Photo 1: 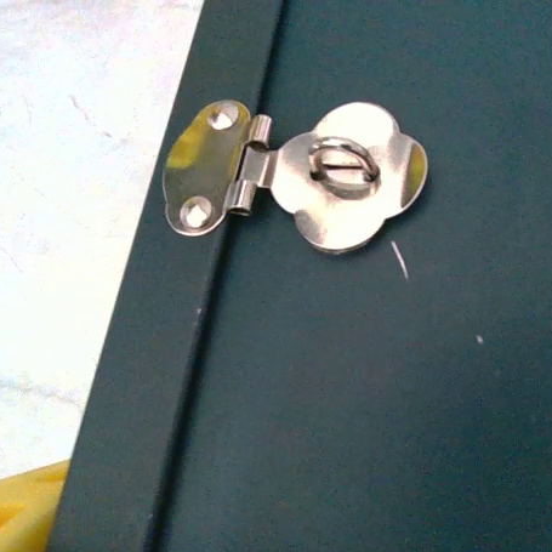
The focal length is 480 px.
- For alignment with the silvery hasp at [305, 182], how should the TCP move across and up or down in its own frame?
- Go 0.007 metres left and 0.056 metres up.
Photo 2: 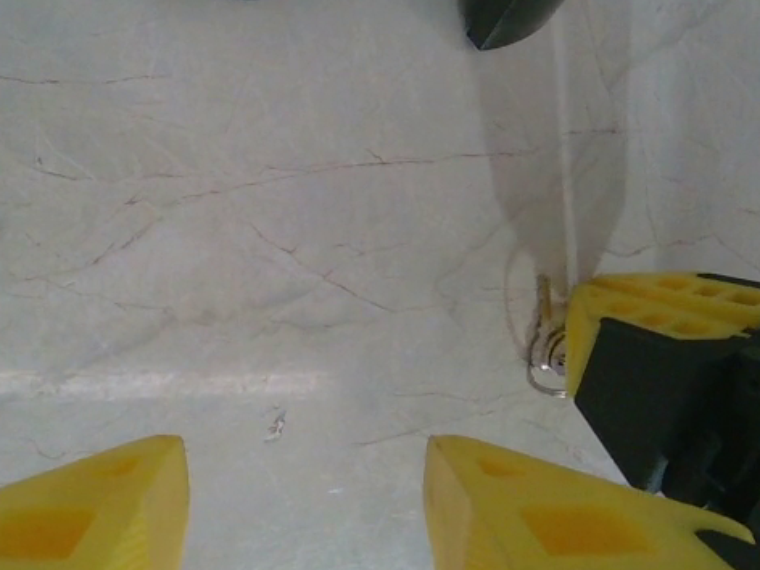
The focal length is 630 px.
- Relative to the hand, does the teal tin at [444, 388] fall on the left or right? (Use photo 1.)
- Pretty sure it's right.
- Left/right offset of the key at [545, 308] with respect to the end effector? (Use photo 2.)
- 0.092 metres right, roughly.
